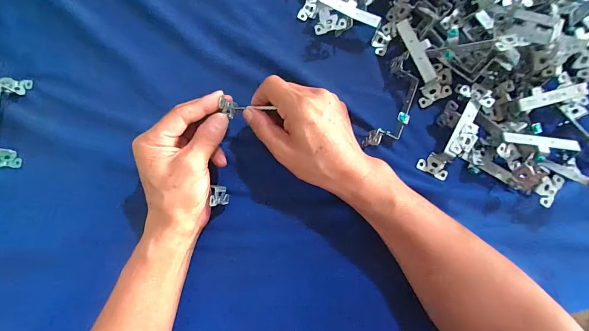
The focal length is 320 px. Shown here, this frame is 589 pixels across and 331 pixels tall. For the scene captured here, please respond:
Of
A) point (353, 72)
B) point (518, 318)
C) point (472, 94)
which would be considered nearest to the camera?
point (518, 318)

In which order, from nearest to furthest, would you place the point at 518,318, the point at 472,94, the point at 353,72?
the point at 518,318
the point at 472,94
the point at 353,72

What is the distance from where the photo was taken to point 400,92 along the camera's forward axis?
366 millimetres

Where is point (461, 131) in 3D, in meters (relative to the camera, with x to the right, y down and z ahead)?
(0.166, -0.033, 0.321)

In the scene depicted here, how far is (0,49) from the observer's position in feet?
1.275

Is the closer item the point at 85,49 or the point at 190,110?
the point at 190,110

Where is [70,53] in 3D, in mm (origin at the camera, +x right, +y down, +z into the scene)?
(-265, -132, 386)

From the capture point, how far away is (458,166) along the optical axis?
0.341 m

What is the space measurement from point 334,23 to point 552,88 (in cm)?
23.0

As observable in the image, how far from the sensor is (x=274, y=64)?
370 mm

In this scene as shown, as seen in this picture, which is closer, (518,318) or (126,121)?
(518,318)

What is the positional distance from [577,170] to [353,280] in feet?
0.826

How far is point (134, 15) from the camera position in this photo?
397 mm

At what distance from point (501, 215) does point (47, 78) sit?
534 mm

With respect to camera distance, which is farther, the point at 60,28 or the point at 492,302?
the point at 60,28

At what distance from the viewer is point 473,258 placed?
0.268m

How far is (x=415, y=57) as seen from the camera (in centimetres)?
33.3

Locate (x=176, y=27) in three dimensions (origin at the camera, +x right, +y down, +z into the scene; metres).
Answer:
(-0.142, -0.165, 0.395)

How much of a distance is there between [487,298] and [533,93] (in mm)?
205

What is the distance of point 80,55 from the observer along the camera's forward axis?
0.387 metres

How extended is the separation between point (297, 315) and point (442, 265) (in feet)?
0.552

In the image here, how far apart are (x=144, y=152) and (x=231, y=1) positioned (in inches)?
8.81

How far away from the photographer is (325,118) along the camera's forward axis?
288 mm
